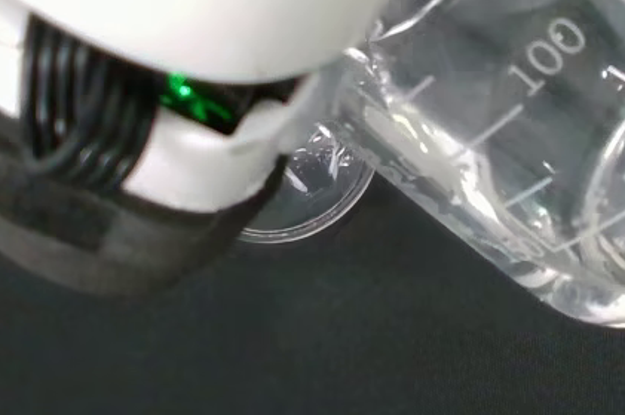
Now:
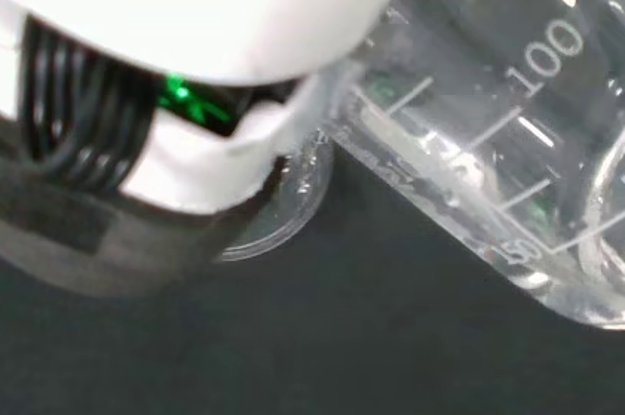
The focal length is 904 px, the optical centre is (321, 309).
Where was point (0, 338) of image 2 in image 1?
[101, 357]
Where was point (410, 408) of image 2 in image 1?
[474, 398]
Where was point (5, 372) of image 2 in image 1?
[104, 387]
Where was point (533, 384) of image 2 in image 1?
[597, 369]
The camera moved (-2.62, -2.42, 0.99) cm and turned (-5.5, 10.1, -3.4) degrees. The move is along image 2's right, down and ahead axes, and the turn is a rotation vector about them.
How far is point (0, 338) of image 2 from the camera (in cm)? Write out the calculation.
Match in image 1: (101, 357)
Lens distortion: small
With the camera's turn undone = (101, 357) rotated by (5.5, -10.1, 3.4) degrees = (-77, 251)
Shift in y = 251 - 338 = -87 px
Pixels from centre = 251 - 309 = -58 px
Depth = (focal length * move down - pixels from centre * move ahead) / shift = (904 * (-2.42) - (-58) * 0.99) / (-87) = (-2187.68 - (-57.42)) / (-87) = -2130.26 / (-87) = 24.5 cm
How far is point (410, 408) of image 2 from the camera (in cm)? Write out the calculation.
Match in image 1: (474, 398)
Lens distortion: small
With the camera's turn undone = (474, 398) rotated by (5.5, -10.1, 3.4) degrees = (310, 314)
Shift in x = 310 - 410 = -100 px
Pixels from centre = 310 - 321 = -11 px
Depth = (focal length * move right - pixels from centre * move ahead) / shift = (904 * (-2.62) - (-11) * 0.99) / (-100) = (-2368.48 - (-10.89)) / (-100) = -2357.59 / (-100) = 23.6 cm
